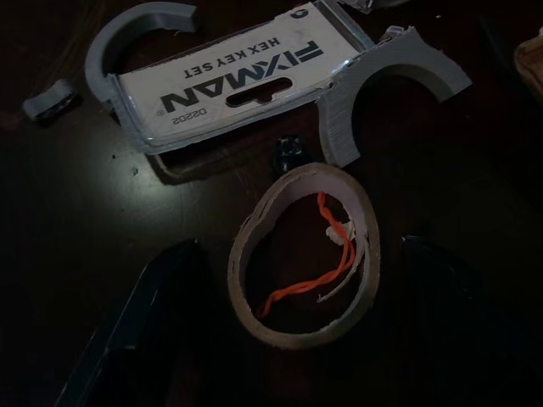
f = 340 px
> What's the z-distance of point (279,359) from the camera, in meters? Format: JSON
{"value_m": 0.097}
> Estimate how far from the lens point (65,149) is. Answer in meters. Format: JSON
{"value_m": 0.133}
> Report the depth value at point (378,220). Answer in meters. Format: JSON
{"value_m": 0.114}
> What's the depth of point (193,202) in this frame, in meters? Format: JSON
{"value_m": 0.119}
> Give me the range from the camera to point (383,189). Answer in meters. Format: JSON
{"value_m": 0.118}
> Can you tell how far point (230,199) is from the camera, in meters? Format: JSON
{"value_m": 0.119}
